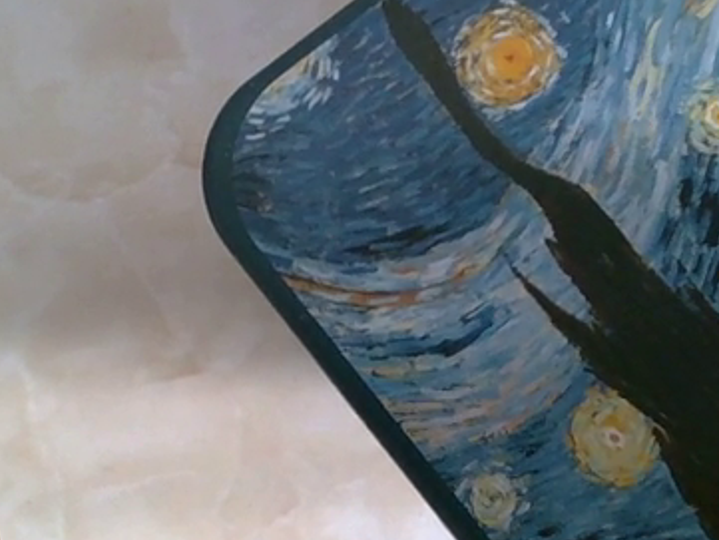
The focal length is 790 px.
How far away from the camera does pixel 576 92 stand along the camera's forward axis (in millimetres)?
103

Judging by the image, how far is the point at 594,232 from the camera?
0.333 ft

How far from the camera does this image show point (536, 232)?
0.337 ft

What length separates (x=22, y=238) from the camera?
0.550ft

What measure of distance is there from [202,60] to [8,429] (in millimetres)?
88

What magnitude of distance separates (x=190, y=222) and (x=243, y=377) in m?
0.035

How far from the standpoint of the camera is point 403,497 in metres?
0.164

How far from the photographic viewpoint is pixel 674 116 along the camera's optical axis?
0.334 ft

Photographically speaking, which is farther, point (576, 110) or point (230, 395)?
point (230, 395)

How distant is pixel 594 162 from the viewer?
0.102m

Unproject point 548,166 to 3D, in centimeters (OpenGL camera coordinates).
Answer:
(2.5, 1.4, -10.3)

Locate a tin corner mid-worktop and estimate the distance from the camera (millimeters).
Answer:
(0, 176), 168 millimeters

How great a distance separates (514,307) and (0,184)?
11.9 centimetres

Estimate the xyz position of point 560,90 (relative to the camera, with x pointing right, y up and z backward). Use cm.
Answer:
(2.7, 2.4, -10.4)

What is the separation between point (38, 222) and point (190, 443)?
0.186ft

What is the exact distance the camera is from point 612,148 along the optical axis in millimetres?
102
